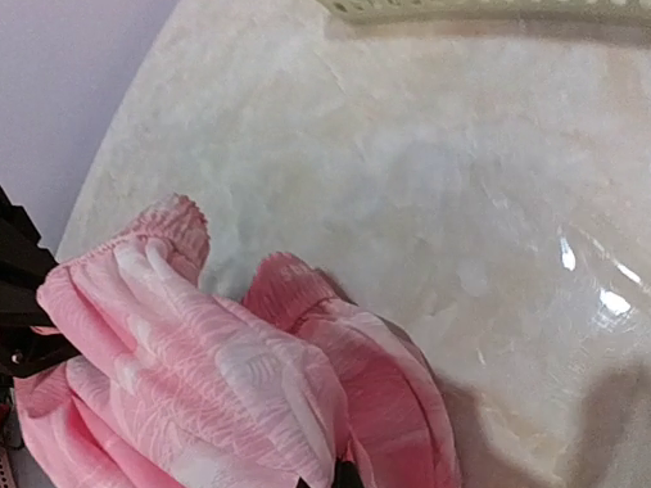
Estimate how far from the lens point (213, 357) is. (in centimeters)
Maybe 11.0 cm.

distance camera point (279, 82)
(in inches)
Close to 12.9 in.

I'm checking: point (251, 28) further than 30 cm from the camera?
Yes.

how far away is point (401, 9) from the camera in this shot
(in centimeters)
24.6 cm, roughly.

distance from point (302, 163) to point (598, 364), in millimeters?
My estimate is 213 mm.

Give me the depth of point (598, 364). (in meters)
Somewhere near 0.153 m.

